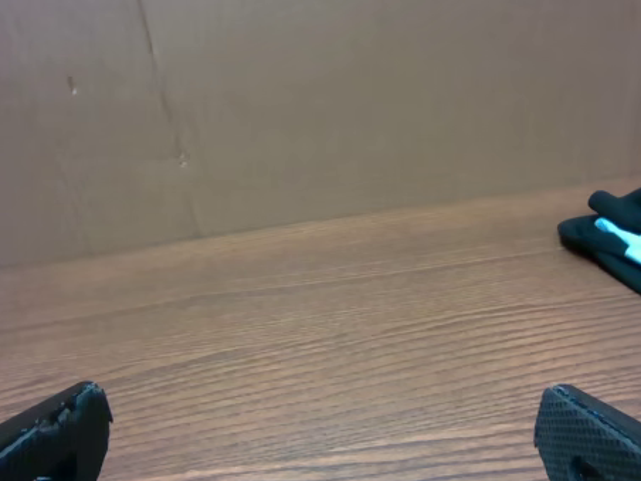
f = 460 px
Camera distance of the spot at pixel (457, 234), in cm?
approx. 54.6 centimeters
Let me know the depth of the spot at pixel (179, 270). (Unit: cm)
approx. 55.7 centimeters
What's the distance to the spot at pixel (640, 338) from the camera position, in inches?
approx. 13.9 inches
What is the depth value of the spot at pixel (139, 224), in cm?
approx. 62.0 centimeters
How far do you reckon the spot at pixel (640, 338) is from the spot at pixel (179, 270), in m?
approx. 0.467 meters
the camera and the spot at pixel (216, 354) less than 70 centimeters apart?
yep
